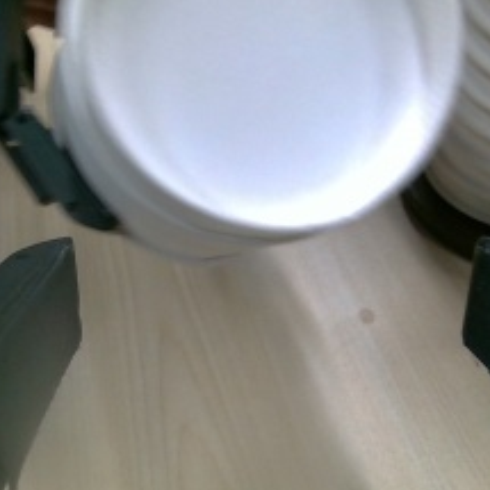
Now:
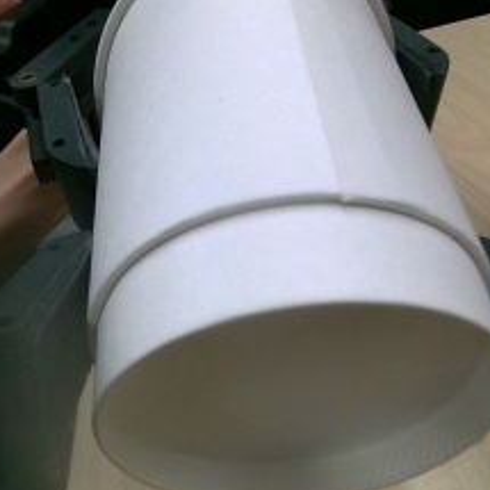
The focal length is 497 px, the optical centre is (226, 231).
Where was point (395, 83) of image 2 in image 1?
moved
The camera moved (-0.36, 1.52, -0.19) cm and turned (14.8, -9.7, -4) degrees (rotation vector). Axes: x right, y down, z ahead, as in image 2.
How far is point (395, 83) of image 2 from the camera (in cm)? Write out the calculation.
Same point in image 1: it moved, so can't triangulate
Depth by eye ≈ 9.2 cm
